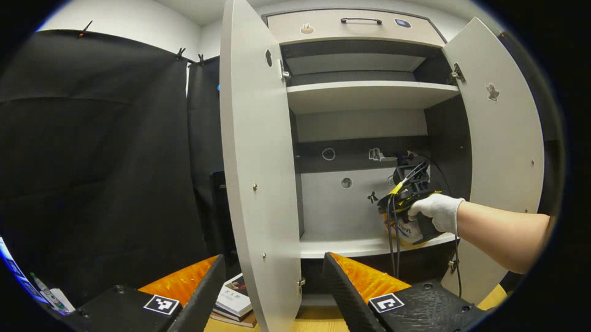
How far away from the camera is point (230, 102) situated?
0.18 metres

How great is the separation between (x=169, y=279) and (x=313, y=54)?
24.20 inches

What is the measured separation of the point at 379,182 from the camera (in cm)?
62.8

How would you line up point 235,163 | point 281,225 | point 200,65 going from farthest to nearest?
1. point 200,65
2. point 281,225
3. point 235,163

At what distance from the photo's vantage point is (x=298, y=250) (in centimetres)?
42.2

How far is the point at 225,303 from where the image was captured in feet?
1.42

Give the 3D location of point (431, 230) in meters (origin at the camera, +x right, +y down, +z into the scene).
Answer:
(0.266, 0.136, 0.293)

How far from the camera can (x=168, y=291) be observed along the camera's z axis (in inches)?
2.83

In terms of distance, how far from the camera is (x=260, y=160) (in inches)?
9.40

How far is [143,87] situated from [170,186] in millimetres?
555

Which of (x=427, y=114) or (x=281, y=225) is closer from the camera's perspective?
(x=281, y=225)

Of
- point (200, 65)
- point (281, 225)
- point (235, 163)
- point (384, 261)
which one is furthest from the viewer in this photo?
point (200, 65)

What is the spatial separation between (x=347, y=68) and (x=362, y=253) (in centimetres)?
64.8

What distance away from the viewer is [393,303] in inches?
2.46

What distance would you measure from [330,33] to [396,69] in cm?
33.5

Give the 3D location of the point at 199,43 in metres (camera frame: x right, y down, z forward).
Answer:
(-0.738, -1.146, 1.144)

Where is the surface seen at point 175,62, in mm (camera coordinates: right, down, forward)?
(-643, -665, 792)

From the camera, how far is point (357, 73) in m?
0.61

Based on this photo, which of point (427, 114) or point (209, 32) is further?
point (209, 32)

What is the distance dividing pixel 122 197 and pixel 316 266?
30.06 inches

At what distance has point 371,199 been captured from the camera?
631 millimetres

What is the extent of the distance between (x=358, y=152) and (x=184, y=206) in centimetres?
82.5

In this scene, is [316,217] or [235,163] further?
[316,217]
